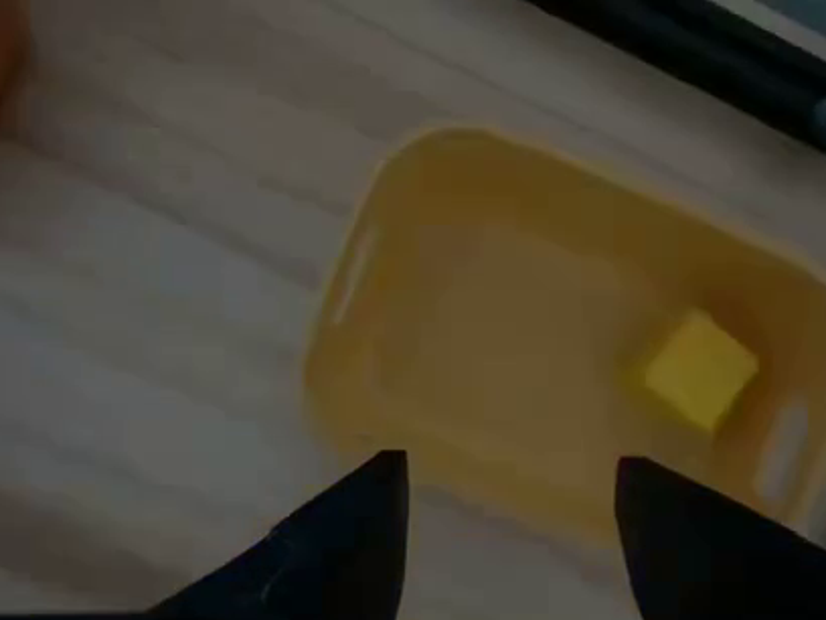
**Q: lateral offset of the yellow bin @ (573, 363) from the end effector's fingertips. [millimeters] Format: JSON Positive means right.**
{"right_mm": 33}

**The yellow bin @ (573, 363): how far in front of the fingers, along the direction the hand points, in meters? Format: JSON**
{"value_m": 0.138}

